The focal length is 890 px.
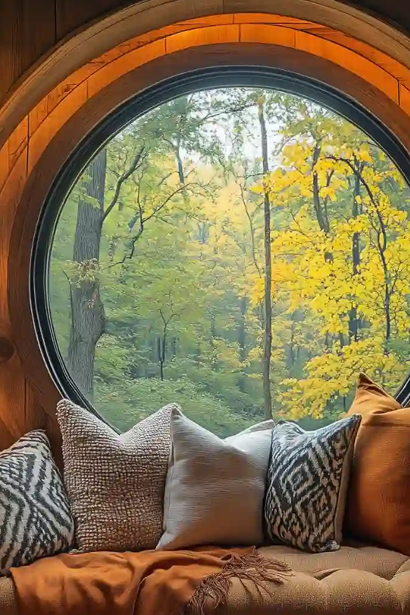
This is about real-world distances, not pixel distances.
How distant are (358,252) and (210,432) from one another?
3.53ft

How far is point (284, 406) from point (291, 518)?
877 mm

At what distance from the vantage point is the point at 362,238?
12.0 ft

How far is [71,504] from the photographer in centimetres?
301

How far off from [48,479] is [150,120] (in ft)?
5.09

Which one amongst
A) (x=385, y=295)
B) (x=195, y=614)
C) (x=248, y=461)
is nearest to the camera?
(x=195, y=614)

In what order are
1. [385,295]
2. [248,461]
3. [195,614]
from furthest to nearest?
[385,295] → [248,461] → [195,614]

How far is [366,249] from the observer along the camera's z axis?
364cm

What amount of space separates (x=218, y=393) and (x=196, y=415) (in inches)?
5.3

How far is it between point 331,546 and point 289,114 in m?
1.74

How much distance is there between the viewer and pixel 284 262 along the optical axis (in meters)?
3.73

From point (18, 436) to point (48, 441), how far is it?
12 cm

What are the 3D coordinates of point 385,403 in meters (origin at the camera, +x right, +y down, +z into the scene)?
(0.63, 0.34, 3.08)

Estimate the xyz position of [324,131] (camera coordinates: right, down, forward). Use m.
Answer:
(0.48, -0.71, 3.61)

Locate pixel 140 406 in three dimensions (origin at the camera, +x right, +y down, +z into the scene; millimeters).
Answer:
(-269, 412, 3710)

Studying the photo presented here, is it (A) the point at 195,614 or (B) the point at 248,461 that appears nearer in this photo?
(A) the point at 195,614

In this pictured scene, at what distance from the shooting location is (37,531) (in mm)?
2828

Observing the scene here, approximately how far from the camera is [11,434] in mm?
3264

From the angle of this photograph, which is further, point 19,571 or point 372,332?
point 372,332

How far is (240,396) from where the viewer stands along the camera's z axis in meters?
3.75

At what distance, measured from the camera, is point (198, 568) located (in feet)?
8.79

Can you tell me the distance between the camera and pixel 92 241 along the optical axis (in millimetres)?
3726

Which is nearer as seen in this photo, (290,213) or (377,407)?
(377,407)
